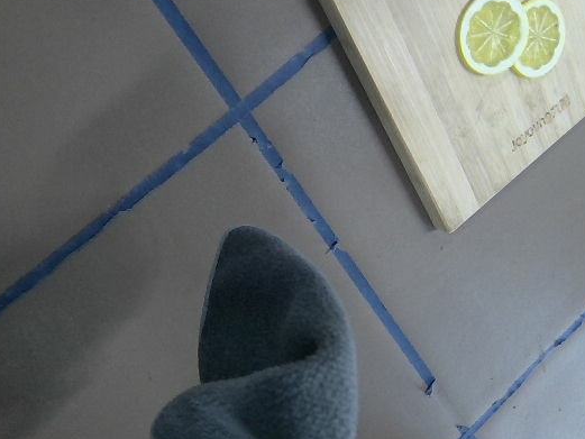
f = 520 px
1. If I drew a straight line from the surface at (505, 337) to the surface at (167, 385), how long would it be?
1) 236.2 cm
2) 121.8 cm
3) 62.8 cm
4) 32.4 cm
4) 32.4 cm
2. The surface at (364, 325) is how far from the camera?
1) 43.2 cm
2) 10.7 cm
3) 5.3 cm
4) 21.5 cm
1) 43.2 cm
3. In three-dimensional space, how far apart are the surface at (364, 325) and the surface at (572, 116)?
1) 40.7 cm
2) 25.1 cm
2) 25.1 cm
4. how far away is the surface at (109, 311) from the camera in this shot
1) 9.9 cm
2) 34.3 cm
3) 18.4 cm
2) 34.3 cm
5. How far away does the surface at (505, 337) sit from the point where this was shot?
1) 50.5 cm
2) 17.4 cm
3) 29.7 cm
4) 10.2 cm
1) 50.5 cm
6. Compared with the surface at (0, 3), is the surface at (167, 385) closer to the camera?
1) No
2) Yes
1) No
